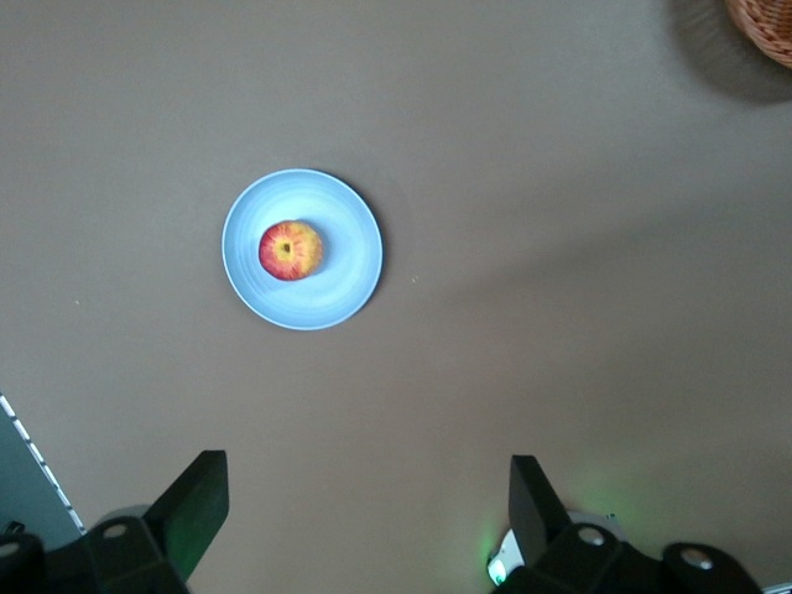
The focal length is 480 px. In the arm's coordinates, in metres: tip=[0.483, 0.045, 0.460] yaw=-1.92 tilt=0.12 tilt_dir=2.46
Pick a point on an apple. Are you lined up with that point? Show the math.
Apple: at (290, 248)
Going straight down, the gripper lands at: (405, 278)
Offset right in the picture ≈ -0.131 m
Offset up in the picture ≈ 0.048 m
Picture right, in the arm's axes = (cos(yaw), sin(yaw)) = (cos(-1.92), sin(-1.92)) = (-0.342, -0.940)
Picture up, in the arm's axes = (-sin(yaw), cos(yaw)) = (0.940, -0.342)
Move = offset right * picture right + offset up * picture up = -0.131 * (-0.342, -0.940) + 0.048 * (0.940, -0.342) = (0.090, 0.107) m
Goal = tip + move = (0.483, 0.045) + (0.090, 0.107) = (0.573, 0.152) m
Distance to move = sqrt(0.090^2 + 0.107^2) = 0.140 m
Lined up (within 0.02 m)? 0.140 >= 0.02, so no
